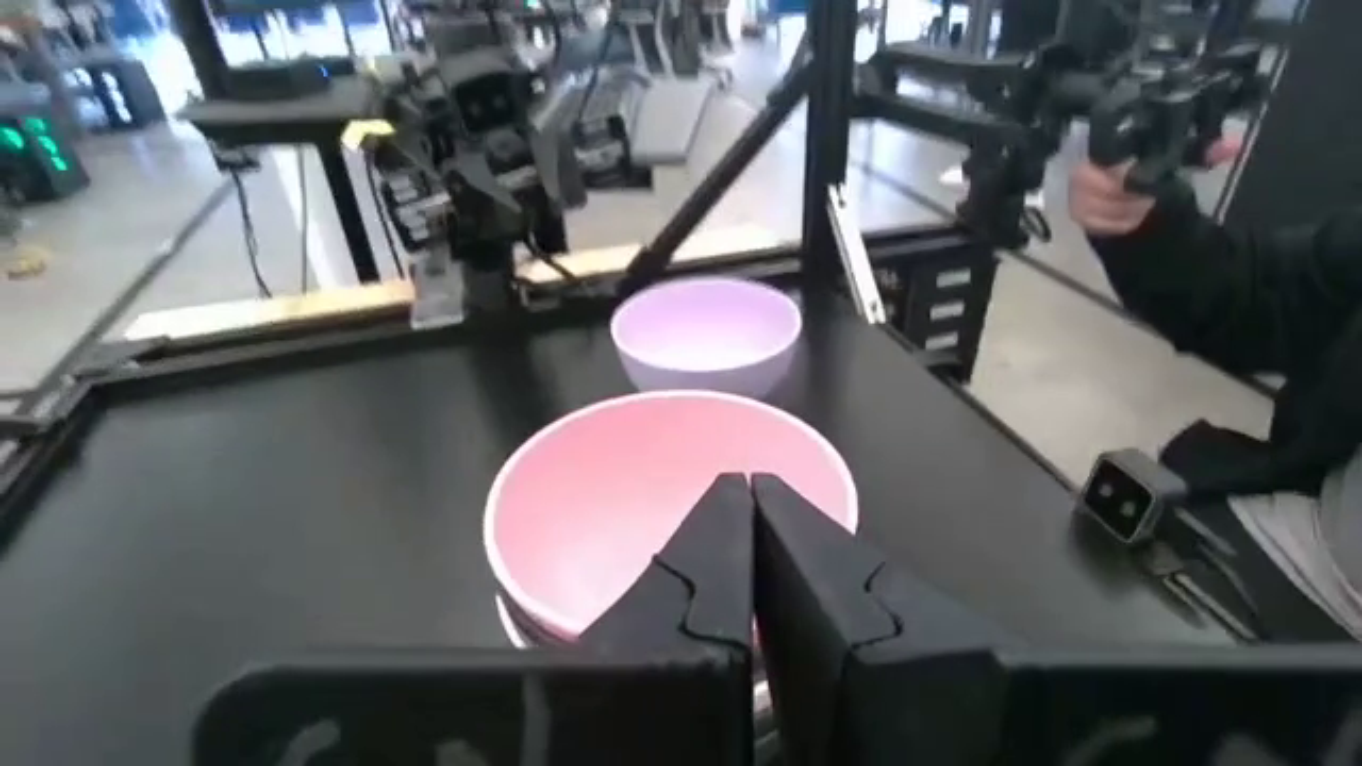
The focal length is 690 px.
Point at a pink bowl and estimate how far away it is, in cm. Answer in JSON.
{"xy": [599, 488], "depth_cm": 32.5}
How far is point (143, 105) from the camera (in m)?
5.076
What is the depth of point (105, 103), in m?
4.957
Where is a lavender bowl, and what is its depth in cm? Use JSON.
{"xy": [707, 328], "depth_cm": 61.1}
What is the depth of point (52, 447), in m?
0.566
